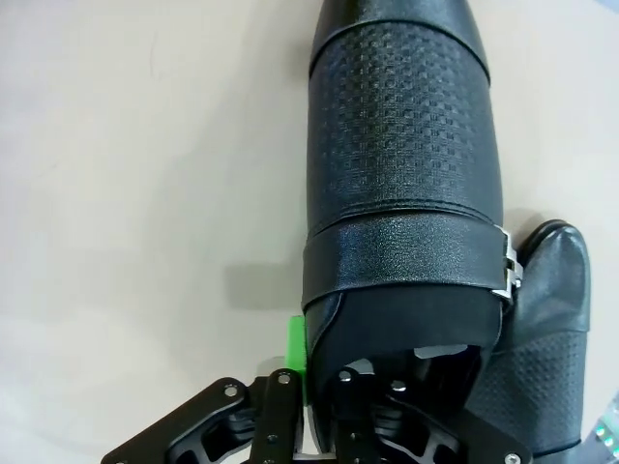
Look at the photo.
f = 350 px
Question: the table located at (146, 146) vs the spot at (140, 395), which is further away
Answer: spot at (140, 395)

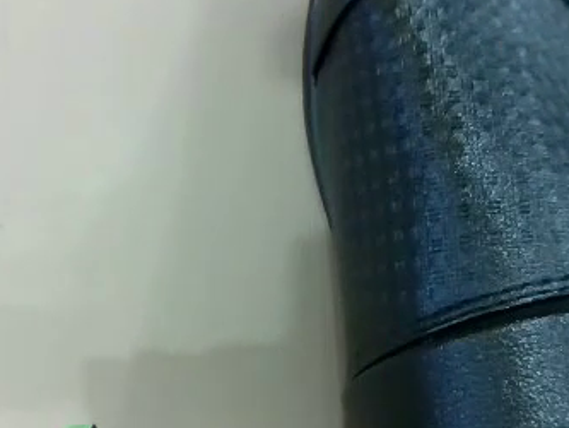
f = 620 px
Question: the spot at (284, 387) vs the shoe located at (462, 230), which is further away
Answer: spot at (284, 387)

